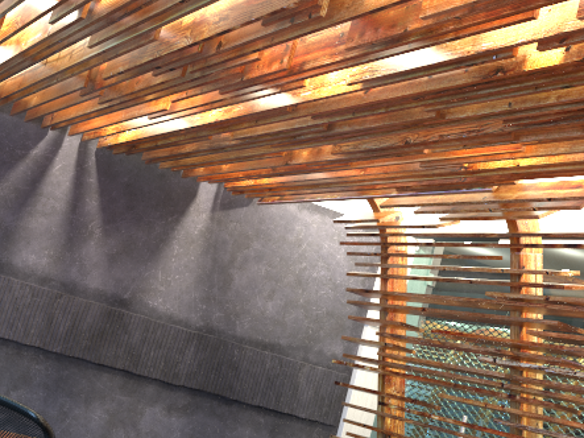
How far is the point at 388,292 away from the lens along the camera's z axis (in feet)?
27.8

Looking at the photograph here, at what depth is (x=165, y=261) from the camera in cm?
983

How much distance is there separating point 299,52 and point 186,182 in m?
4.39

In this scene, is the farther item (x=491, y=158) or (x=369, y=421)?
(x=369, y=421)

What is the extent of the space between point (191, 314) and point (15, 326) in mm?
1457

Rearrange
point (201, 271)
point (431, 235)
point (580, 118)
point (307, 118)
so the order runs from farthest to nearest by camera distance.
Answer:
point (201, 271), point (431, 235), point (307, 118), point (580, 118)

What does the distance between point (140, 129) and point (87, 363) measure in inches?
82.1

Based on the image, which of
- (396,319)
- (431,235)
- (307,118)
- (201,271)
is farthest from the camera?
(201,271)

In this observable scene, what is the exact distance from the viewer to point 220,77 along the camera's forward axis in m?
6.15

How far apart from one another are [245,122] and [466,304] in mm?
1933

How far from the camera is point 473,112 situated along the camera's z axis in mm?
5513

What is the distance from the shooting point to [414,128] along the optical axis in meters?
6.12

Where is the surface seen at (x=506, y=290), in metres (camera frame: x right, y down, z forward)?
(1.73, 0.57, 9.38)

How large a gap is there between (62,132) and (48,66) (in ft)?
6.97

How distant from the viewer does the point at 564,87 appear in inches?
185

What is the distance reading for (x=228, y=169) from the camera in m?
8.92

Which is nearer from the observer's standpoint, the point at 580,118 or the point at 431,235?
the point at 580,118

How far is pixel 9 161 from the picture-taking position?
365 inches

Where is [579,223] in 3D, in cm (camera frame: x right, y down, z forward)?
(215, 4, 866)

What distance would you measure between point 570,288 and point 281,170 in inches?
97.6

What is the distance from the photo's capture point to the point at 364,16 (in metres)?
4.51

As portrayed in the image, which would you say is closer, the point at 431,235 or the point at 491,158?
the point at 491,158

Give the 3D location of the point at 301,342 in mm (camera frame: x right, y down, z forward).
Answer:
(87, 1059, 10368)
